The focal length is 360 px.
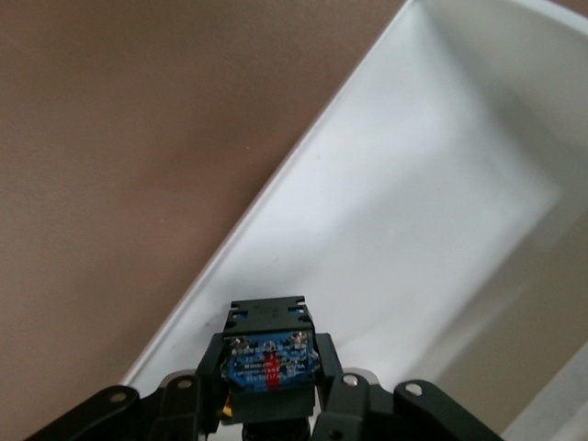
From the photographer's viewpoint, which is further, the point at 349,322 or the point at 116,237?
the point at 116,237

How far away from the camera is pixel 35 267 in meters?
0.295

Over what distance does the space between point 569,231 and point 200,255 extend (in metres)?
0.260

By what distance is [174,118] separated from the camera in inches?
11.02

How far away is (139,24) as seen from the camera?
0.260m

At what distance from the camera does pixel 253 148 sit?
294 mm

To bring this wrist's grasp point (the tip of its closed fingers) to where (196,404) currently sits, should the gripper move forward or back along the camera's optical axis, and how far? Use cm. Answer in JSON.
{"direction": "back", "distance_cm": 6.0}

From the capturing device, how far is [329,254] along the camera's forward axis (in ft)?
0.565

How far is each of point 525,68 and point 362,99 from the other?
6.7 centimetres

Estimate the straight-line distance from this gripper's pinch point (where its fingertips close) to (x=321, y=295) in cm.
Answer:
3.6

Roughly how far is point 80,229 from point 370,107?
258 millimetres

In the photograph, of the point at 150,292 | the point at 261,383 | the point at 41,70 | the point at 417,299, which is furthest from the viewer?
the point at 150,292

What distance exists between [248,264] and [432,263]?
96mm

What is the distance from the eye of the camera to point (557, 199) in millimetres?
179

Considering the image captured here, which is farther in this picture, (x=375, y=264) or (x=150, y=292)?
(x=150, y=292)

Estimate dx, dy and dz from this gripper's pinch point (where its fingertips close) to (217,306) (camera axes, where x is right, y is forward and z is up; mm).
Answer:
(-26, 1, 20)

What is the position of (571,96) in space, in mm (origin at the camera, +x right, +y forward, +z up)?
(111, 142, 51)

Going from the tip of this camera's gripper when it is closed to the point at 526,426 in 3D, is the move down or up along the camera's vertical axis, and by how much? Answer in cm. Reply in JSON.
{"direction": "down", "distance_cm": 4.4}

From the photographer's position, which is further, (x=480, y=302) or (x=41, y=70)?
(x=41, y=70)

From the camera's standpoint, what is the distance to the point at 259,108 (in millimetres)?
287

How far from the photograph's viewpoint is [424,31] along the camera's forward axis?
150mm

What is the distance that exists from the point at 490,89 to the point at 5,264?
1.201 ft

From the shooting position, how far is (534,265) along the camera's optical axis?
186 millimetres

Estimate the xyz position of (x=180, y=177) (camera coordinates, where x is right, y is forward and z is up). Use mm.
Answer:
(-95, 292, 36)

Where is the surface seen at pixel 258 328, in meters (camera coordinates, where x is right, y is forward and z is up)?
(-0.014, 0.136, -0.041)

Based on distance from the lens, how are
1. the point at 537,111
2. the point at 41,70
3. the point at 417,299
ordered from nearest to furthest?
the point at 537,111 → the point at 417,299 → the point at 41,70

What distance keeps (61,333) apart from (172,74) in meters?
0.243
